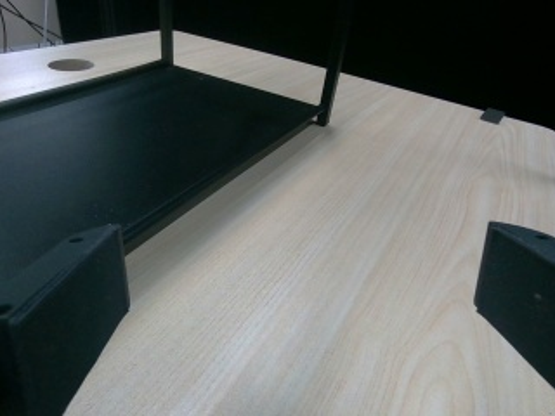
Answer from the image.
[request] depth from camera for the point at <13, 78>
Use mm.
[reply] That's 370 millimeters.
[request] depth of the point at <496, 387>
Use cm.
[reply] 15.0 centimeters from the camera.
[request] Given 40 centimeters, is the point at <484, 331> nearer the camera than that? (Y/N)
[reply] Y
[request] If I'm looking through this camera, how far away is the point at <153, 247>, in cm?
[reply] Close to 19.0 centimeters.
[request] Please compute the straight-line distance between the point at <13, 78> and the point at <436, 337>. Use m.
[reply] Somewhere around 0.434 meters.
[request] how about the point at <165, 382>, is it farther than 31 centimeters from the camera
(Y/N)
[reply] N
